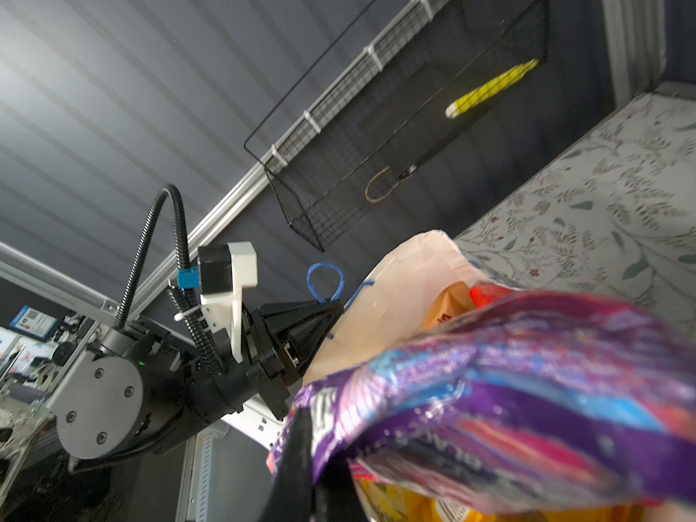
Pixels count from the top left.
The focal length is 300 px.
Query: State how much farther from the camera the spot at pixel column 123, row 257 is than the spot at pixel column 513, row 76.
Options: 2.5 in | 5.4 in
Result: 5.4 in
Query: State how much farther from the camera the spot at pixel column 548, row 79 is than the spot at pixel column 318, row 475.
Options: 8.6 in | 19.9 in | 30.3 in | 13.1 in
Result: 19.9 in
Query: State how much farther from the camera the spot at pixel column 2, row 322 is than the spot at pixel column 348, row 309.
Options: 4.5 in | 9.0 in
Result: 9.0 in
